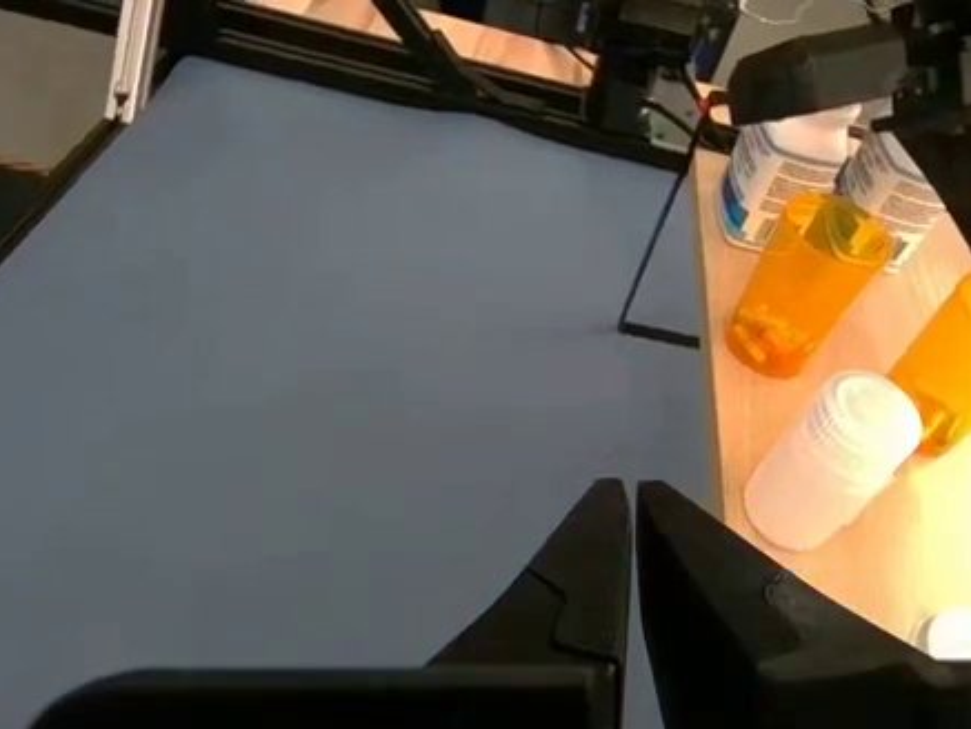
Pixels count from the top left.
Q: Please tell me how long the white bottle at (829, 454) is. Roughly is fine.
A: around 0.06 m
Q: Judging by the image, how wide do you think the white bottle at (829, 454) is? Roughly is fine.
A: around 0.03 m
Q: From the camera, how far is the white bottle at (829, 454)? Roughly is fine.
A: around 0.21 m
